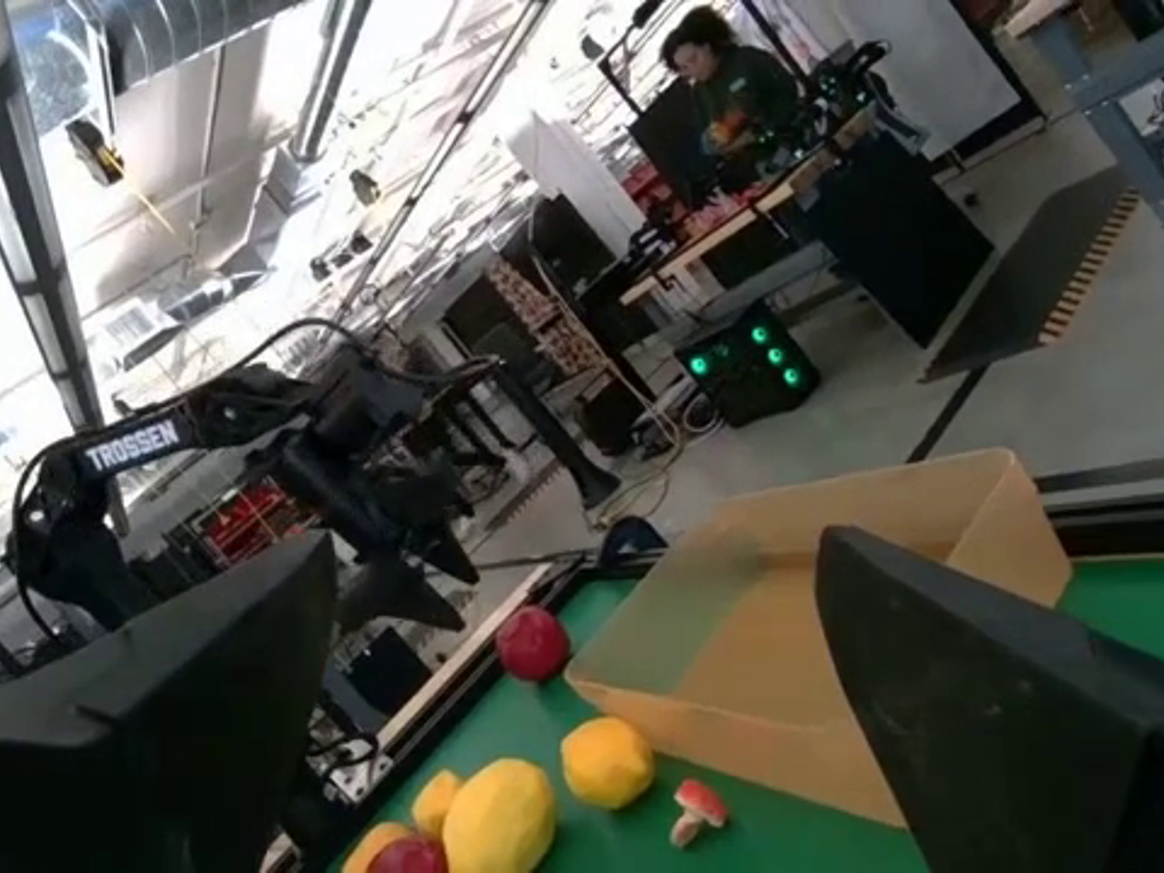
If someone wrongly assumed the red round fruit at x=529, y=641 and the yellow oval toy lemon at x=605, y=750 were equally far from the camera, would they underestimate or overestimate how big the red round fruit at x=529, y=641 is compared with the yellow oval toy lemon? underestimate
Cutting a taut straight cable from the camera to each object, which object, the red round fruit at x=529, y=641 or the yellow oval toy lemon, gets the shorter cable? the yellow oval toy lemon
